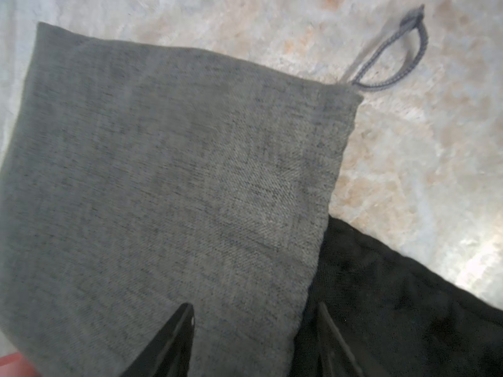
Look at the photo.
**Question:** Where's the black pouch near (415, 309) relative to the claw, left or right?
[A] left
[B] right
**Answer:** B

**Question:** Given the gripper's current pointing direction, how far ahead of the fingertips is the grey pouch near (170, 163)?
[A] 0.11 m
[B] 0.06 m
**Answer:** B

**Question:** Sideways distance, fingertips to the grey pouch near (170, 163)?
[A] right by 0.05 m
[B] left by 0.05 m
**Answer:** B

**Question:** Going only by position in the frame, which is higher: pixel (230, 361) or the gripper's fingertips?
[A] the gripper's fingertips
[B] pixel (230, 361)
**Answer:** A

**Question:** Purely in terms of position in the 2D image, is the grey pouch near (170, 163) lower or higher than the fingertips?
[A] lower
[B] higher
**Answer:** B

